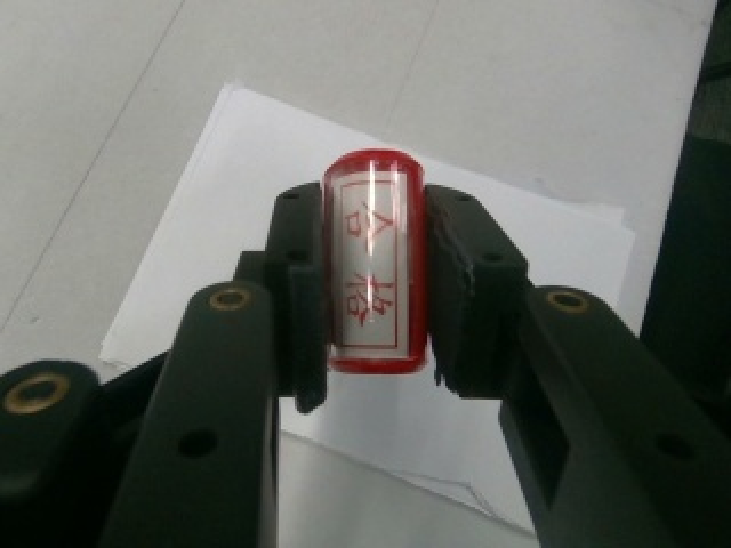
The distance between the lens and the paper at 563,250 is 17.8 cm.
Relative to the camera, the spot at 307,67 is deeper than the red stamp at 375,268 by 8.6 cm.
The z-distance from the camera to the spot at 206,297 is 7.8 cm.
